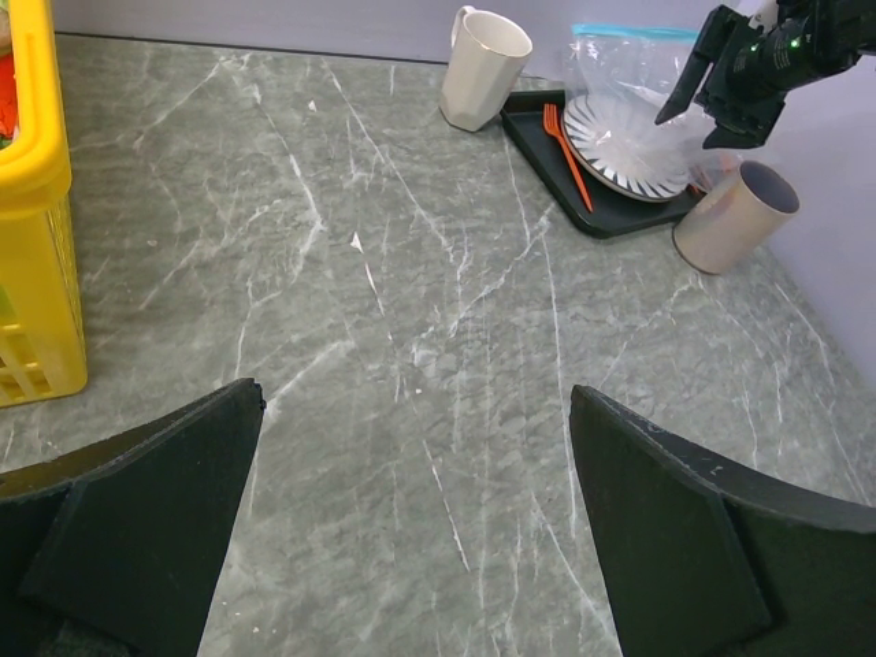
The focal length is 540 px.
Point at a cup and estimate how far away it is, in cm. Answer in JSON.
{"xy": [490, 47], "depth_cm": 61.9}
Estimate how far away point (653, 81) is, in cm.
79.3
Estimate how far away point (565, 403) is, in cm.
50.2
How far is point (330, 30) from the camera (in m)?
0.654
